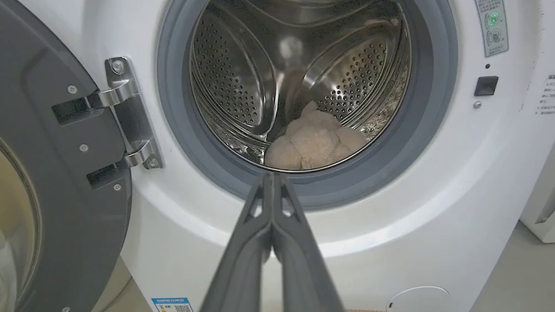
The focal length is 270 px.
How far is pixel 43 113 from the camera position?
0.784ft

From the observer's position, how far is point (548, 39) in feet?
0.860

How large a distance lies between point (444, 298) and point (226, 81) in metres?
0.602

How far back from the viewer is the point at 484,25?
0.907 ft

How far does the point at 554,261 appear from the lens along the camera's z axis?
613 millimetres

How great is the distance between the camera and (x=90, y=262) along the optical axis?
30.4 centimetres

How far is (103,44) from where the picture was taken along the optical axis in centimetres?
28.8

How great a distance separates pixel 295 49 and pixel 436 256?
19.31 inches

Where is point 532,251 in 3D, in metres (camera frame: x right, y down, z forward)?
(0.640, 0.238, 0.646)

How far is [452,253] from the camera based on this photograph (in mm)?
411

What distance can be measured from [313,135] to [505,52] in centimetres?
33.6

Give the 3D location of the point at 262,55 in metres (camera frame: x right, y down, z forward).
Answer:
(-0.036, -0.221, 0.610)

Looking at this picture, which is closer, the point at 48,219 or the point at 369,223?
the point at 48,219

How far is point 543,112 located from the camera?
0.980 feet

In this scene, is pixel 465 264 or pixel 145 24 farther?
pixel 465 264

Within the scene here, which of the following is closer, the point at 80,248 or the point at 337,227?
the point at 80,248

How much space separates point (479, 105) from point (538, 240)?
63.0 centimetres

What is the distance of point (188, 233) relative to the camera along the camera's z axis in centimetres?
39.6

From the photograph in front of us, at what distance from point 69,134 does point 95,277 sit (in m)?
0.175

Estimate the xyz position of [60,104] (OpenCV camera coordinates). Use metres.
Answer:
(-0.209, -0.049, 0.256)

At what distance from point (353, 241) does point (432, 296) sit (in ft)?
0.674

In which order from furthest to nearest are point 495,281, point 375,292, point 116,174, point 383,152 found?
point 495,281
point 375,292
point 383,152
point 116,174

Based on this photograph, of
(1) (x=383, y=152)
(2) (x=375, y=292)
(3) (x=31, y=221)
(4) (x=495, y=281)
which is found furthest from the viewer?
(4) (x=495, y=281)
